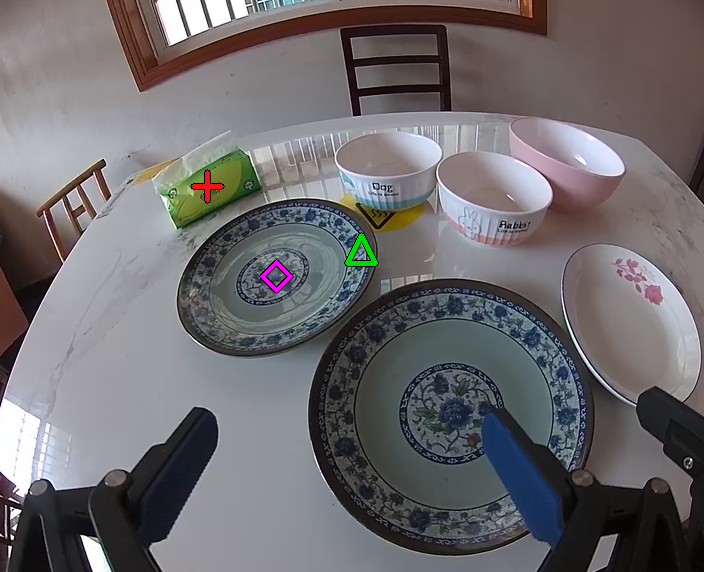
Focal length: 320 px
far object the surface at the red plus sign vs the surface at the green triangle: The surface at the red plus sign
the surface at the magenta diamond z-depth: 304 mm
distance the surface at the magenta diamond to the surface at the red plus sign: 188 mm
